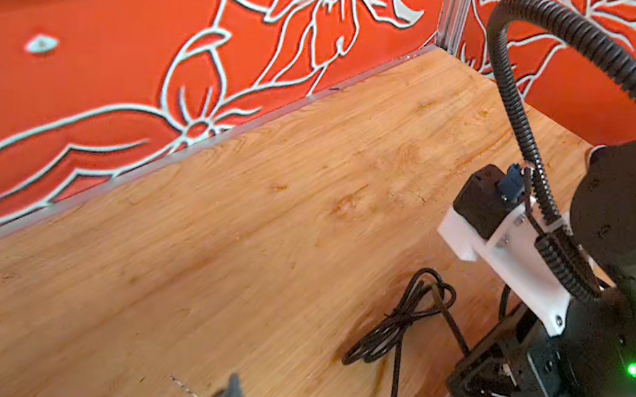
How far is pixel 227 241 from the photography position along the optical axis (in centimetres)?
48.9

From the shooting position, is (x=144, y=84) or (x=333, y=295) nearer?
(x=333, y=295)

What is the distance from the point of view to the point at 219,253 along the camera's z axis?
0.481 metres

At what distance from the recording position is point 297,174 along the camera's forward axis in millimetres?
554

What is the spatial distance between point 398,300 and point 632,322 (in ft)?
0.799

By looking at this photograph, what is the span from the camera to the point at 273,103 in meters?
0.645

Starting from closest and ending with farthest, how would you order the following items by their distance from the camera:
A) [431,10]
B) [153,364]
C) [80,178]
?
[153,364]
[80,178]
[431,10]

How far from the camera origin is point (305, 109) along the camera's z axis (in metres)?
0.631

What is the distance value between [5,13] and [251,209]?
23.4 cm

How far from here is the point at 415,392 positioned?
397mm

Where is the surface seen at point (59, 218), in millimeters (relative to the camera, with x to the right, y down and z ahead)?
(-212, 12, 499)

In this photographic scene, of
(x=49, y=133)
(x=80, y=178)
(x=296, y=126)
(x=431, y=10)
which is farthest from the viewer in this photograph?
(x=431, y=10)

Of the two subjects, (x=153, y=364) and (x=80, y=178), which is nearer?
(x=153, y=364)

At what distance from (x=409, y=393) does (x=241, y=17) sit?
0.388 meters

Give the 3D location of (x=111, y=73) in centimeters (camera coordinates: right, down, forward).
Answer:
(-17.6, -10.9, 49.0)

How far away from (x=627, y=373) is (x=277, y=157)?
16.40 inches

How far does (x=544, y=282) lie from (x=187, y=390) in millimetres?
270

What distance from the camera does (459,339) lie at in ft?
1.383

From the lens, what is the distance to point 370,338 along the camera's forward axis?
1.381 feet

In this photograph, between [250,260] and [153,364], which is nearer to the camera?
[153,364]

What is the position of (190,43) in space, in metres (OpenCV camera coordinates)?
(-0.120, -0.147, 0.522)

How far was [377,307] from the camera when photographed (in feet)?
1.467

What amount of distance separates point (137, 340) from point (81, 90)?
20.8cm
